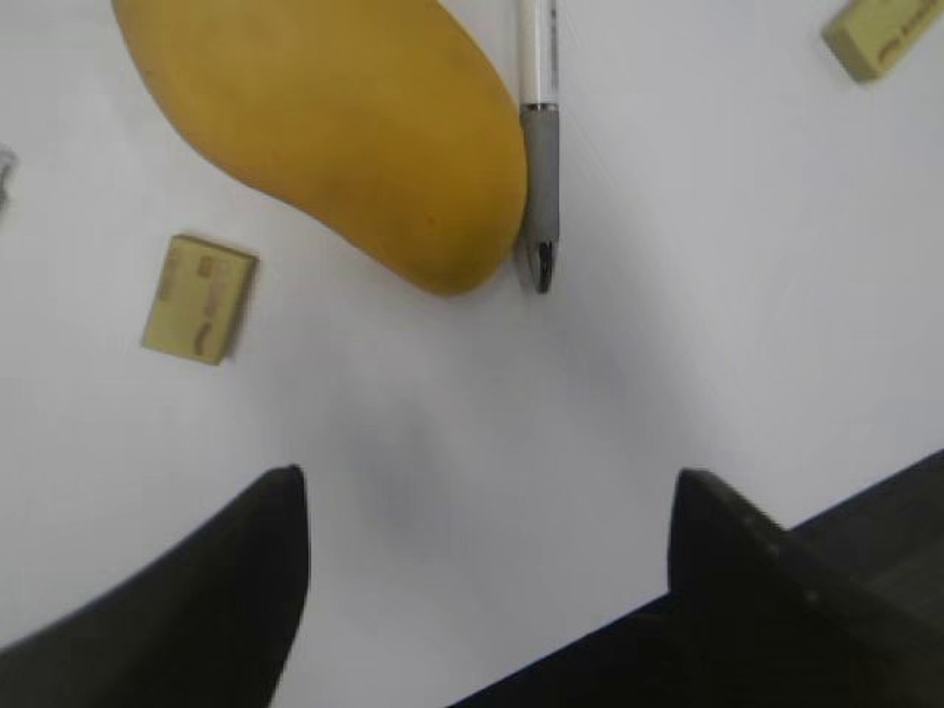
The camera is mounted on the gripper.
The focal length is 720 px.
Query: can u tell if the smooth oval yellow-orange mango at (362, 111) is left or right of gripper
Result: Left.
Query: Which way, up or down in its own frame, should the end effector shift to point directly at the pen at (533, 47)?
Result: Up.
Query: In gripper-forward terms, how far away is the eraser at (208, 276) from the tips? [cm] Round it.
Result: 9cm.
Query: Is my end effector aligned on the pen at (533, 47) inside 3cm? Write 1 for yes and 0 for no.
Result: 0
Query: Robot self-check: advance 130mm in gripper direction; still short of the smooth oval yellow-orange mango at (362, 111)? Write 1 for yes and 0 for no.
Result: 0
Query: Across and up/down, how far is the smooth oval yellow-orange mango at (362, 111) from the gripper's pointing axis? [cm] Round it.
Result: 3cm left and 6cm up.
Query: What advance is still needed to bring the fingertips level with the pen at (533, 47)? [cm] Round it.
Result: 12cm.
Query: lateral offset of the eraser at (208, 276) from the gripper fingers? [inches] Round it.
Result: 3in left.
